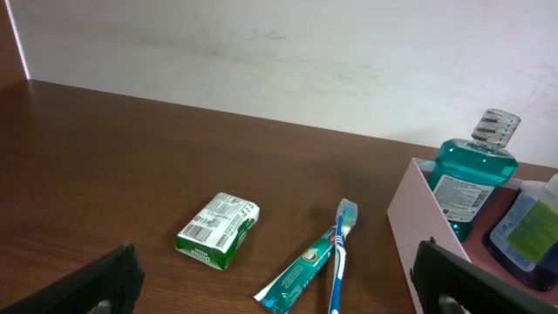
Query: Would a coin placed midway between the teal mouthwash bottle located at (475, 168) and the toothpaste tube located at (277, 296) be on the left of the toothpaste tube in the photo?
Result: no
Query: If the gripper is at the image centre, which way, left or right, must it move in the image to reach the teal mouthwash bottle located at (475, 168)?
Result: right
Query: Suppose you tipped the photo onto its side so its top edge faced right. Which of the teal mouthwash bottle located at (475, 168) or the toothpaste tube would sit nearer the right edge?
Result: the teal mouthwash bottle
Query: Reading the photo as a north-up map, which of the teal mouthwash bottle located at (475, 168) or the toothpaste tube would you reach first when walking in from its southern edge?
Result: the toothpaste tube
